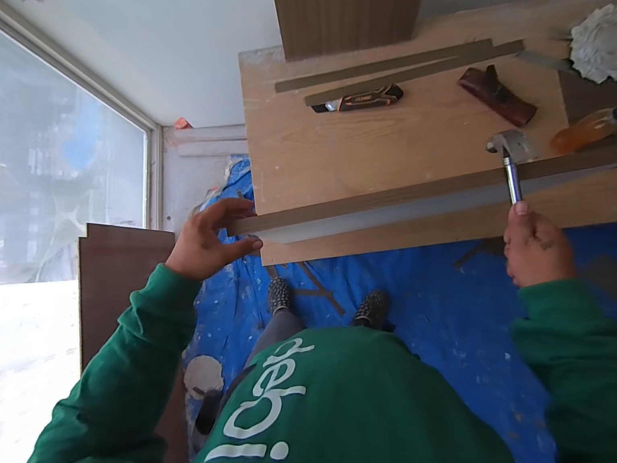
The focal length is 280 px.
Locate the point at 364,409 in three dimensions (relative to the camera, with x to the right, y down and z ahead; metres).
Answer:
(0.047, 0.148, 0.234)

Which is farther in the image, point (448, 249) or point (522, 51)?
point (448, 249)

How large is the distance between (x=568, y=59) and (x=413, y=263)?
85.0 centimetres

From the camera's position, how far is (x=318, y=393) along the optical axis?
0.817 feet

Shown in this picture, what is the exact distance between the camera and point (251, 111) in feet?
2.503

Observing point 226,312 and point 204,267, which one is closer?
point 204,267

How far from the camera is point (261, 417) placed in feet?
0.759

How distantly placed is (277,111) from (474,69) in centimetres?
51.1

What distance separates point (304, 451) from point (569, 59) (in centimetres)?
102.8

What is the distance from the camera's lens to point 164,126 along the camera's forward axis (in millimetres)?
1467

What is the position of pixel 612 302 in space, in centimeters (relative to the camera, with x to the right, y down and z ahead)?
(126.2, 29.3, 116.9)

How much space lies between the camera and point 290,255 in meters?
0.740

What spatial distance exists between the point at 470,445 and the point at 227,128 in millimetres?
1539

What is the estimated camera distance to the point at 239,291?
1.344 metres

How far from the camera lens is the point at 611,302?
1.170 metres

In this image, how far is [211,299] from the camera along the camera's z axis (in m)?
1.387

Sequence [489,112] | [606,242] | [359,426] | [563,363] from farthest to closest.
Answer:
[606,242]
[489,112]
[563,363]
[359,426]

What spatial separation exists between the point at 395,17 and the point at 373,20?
0.175 feet

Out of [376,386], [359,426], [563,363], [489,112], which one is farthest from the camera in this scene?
[489,112]

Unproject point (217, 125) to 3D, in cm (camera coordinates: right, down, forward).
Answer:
(-48.2, -56.1, 149.1)

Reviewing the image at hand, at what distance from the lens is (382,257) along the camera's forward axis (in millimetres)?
1338

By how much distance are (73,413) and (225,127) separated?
1.411m
